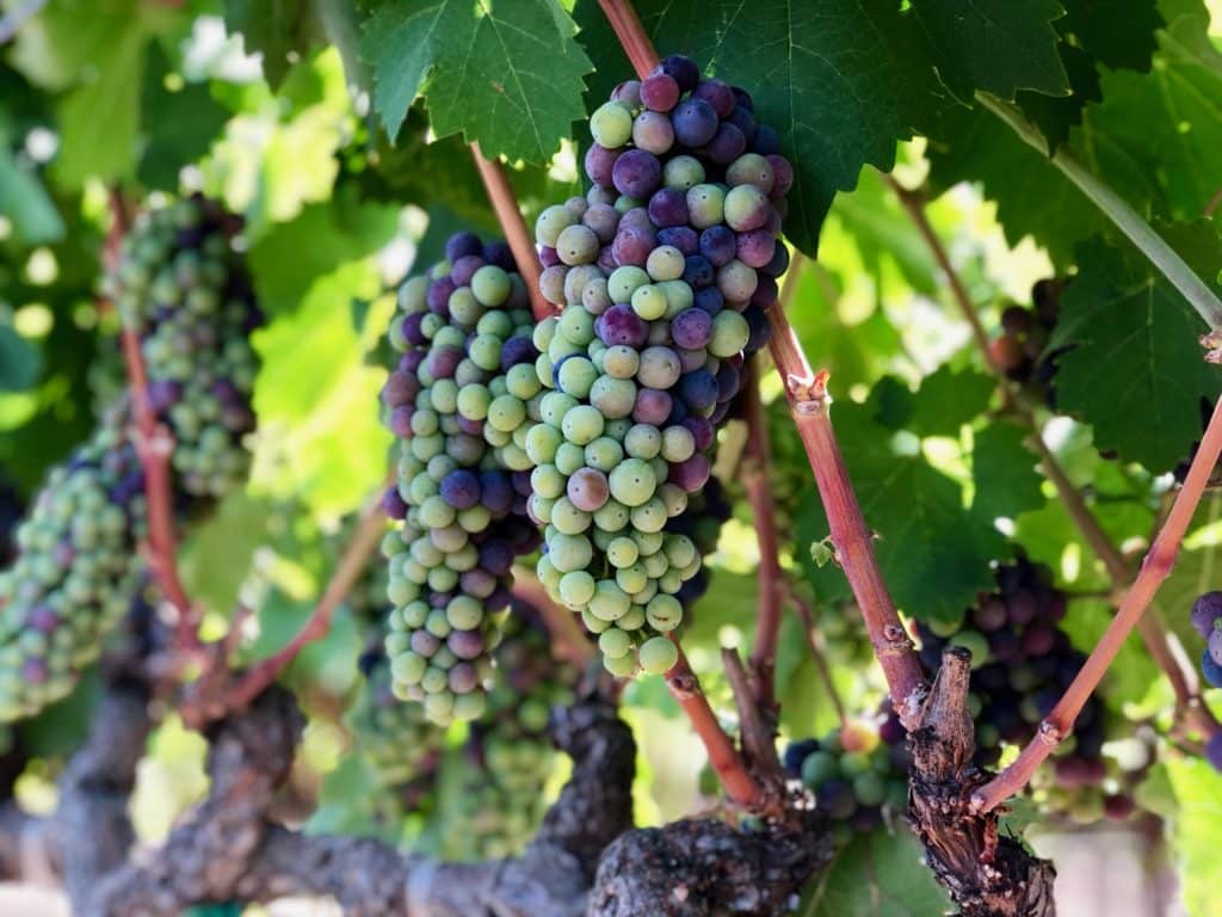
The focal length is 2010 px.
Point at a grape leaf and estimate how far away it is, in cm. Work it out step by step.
Pixel: (906, 512)
Edges: (850, 402), (955, 617)
Size in pixels = sqrt((955 - 850)^2 + (617 - 402)^2) = 239 px
Real size ≈ 9.7 cm
Depth = focal length * real size / size in pixels = 2010 * 9.7 / 239 = 81.6 cm
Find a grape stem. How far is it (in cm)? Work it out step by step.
Pixel: (152, 460)
Edges: (111, 192), (185, 654)
Size in pixels = sqrt((185 - 111)^2 + (654 - 192)^2) = 468 px
Real size ≈ 23.9 cm
Depth = focal length * real size / size in pixels = 2010 * 23.9 / 468 = 102.6 cm
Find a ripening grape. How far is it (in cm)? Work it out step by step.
Pixel: (648, 350)
Edges: (609, 668), (692, 66)
Size in pixels = sqrt((692 - 609)^2 + (668 - 66)^2) = 608 px
Real size ≈ 19.0 cm
Depth = focal length * real size / size in pixels = 2010 * 19.0 / 608 = 62.8 cm
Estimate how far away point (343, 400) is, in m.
1.350
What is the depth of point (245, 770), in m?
1.075
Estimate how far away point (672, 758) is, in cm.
117.5
